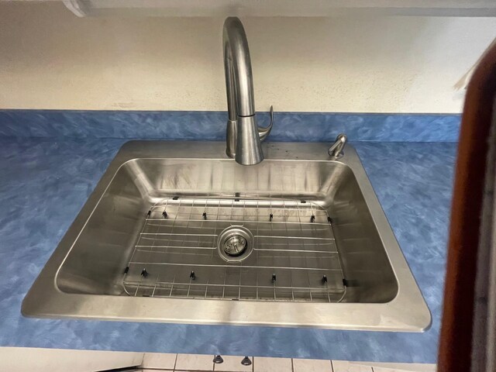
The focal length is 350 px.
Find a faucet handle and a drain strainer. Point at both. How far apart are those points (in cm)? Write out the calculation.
Faucet handle: at (268, 129), depth ≈ 98.2 cm
Drain strainer: at (235, 243), depth ≈ 100.4 cm
Gap in the image plane ≈ 33.6 cm
Depth gap = 100.4 - 98.2 = 2.2 cm
Total distance = sqrt(gap in the image plane^2 + depth gap^2) = sqrt(33.6^2 + 2.2^2) = 33.7 cm
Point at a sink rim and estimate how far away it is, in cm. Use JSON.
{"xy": [238, 311], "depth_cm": 69.4}
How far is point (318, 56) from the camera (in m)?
0.971
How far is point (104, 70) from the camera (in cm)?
103.1
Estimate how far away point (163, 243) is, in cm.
100.1
